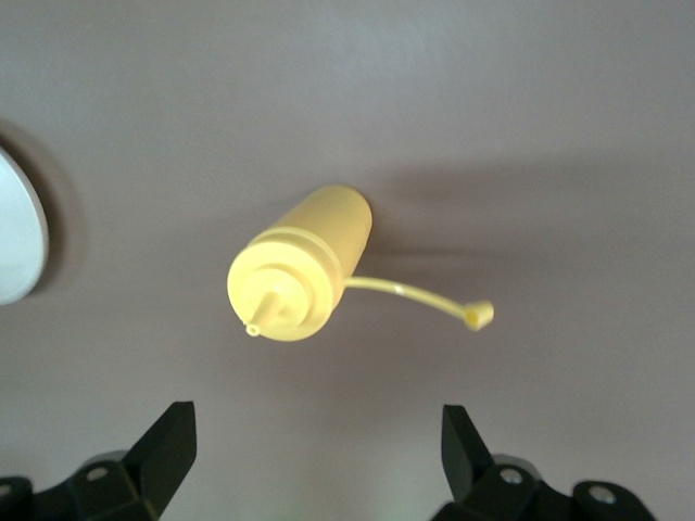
To center the yellow squeeze bottle at 288,279 on the gripper's axis, what sideways and vertical motion is required in centimeters?
2.1 cm to the left, then 4.4 cm up
How far in the gripper's pointing direction does the yellow squeeze bottle at 288,279 lie beyond the fingertips in centimeters?
6.3 cm
